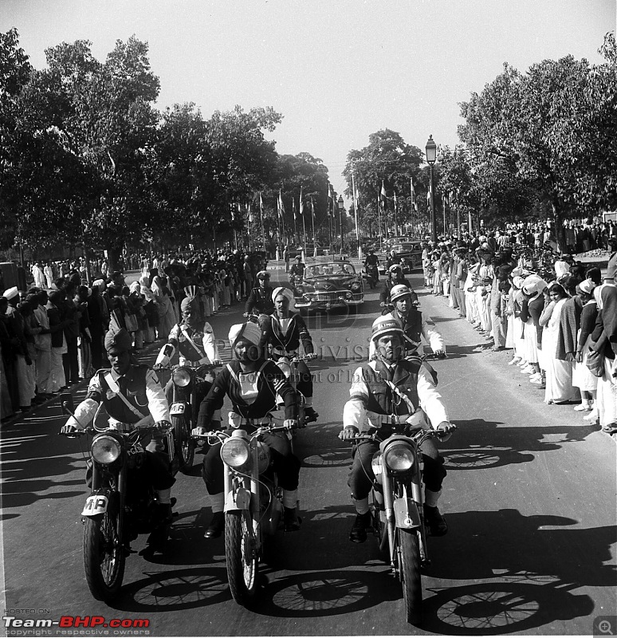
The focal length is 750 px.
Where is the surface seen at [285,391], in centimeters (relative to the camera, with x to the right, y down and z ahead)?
(-18, 58, 604)

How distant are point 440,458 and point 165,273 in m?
17.8

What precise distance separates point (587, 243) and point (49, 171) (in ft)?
113

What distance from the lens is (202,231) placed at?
2986cm

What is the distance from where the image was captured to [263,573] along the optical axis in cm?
546

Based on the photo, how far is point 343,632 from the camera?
4555mm

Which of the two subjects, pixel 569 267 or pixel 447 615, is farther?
pixel 569 267

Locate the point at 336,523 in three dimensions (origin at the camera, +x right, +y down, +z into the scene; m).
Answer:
(0.23, 1.73, 6.32)

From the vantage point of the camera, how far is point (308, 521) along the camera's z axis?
6387mm

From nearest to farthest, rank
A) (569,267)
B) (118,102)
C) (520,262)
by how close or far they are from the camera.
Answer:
(569,267) → (520,262) → (118,102)

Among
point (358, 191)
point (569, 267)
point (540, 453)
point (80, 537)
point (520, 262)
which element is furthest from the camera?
point (358, 191)

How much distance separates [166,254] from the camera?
44.8 m

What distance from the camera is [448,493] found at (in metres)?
6.91

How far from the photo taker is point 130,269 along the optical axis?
5700 centimetres

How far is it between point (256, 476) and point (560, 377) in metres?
6.23

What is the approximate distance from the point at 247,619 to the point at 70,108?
17.4 meters

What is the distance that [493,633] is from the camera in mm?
4441

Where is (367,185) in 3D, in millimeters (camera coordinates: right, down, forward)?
(4388, -9999, 56125)

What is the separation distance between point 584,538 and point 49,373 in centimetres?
942

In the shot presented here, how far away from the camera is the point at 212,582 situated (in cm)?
535

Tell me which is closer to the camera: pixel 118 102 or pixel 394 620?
pixel 394 620

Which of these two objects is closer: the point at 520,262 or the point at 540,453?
the point at 540,453

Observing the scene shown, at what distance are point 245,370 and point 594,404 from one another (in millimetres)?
5272
